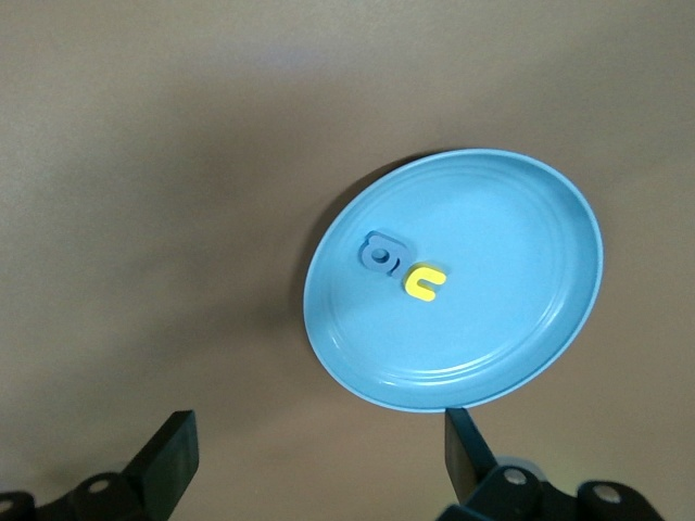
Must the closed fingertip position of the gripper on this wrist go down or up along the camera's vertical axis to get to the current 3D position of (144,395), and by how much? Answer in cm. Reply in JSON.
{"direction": "down", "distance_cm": 4.1}

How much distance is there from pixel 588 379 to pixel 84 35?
0.422m

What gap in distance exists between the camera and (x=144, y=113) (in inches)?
8.95

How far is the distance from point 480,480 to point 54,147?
0.858ft

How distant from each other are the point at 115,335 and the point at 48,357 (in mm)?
52

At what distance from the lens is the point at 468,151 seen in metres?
0.228

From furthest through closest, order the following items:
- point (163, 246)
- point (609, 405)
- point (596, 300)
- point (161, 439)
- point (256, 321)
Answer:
point (609, 405) > point (596, 300) > point (256, 321) > point (163, 246) > point (161, 439)

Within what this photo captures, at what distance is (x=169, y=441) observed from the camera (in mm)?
126

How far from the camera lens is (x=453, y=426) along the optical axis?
0.135 m

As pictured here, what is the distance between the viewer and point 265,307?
0.953ft

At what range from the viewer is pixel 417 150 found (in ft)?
0.823

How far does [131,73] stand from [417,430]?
331mm

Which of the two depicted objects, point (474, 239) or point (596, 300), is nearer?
point (474, 239)

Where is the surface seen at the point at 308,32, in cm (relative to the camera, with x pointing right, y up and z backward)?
(-2.1, 12.0, -21.8)

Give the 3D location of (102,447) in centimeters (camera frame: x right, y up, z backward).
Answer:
(-19.9, -14.9, -33.5)

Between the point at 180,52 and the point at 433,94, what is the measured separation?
0.451 feet

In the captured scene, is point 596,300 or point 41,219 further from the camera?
point 596,300

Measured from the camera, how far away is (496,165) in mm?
247

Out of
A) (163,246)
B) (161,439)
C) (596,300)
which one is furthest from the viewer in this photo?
(596,300)

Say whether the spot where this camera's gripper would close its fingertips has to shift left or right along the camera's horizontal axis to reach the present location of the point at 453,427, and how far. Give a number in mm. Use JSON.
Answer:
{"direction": "right", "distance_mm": 44}

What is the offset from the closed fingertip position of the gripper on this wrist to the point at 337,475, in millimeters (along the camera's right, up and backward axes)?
(-1, -134, -215)

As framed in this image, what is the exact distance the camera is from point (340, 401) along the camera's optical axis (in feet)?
1.105

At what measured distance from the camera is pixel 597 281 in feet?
0.903

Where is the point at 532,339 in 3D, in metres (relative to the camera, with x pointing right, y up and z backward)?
(0.136, -0.057, -0.311)

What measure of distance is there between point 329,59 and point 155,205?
0.132 metres

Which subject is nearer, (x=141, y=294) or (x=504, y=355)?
(x=141, y=294)

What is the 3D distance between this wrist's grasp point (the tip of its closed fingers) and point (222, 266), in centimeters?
14.3
